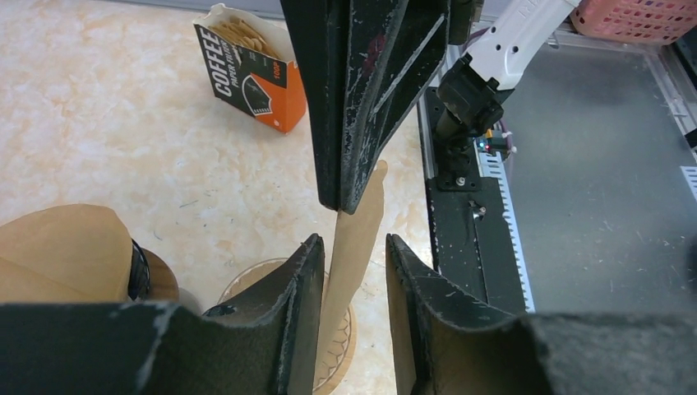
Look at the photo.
[request] which of the spot at (279, 244) and the spot at (181, 25) does the camera see from farther away
Options: the spot at (279, 244) | the spot at (181, 25)
[reply] the spot at (181, 25)
[request] Of the spot at (295, 180) and the spot at (648, 187), which one is farther from the camera?
Options: the spot at (295, 180) | the spot at (648, 187)
[reply] the spot at (648, 187)
[request] What's the distance from my viewpoint to the spot at (243, 116)?
Options: 43 inches | 30 inches | 21 inches | 61 inches
[reply] 21 inches
[request] How far from the camera would you say the spot at (166, 174) is?
Options: 19 inches | 36 inches
[reply] 19 inches
[request] Please tell me the depth of the spot at (92, 151) as seen from the camera.
Options: 19 inches | 2 inches | 9 inches | 4 inches
[reply] 19 inches
[request] Roughly how far is the spot at (648, 187) from the spot at (181, 25) in the actual scene?
Options: 33 inches | 62 inches
[reply] 33 inches
[request] Could you tell me how far apart the spot at (243, 116) and the spot at (279, 244) really are?
Options: 8 inches | 18 inches | 27 inches | 12 inches
[reply] 8 inches
